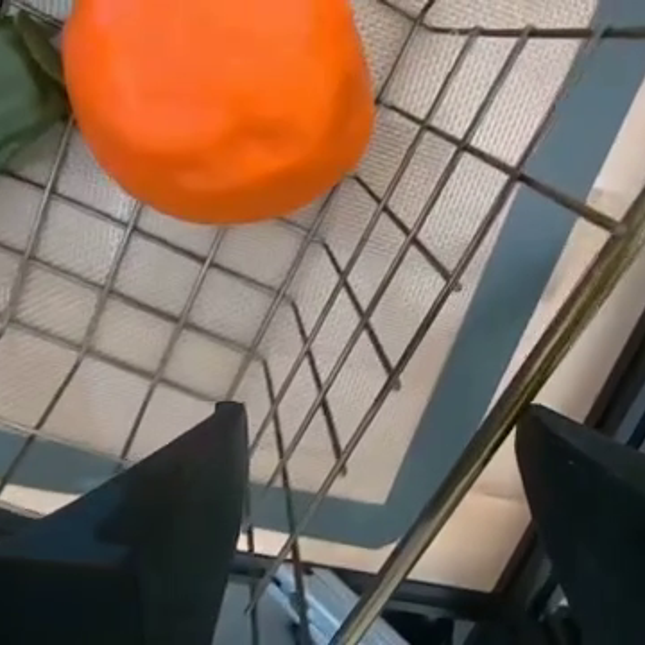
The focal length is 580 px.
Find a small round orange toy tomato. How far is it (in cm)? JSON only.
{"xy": [219, 86], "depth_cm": 12.5}
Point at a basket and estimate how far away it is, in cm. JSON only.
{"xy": [36, 330], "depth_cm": 21.3}
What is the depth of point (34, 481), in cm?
24.0
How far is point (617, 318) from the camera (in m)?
0.226
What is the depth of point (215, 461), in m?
0.083
